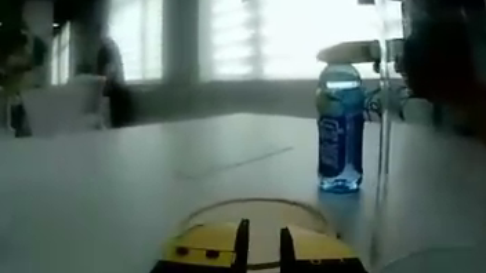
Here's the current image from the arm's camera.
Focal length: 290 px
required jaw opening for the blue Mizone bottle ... 6.3 cm
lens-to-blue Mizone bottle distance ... 38.8 cm
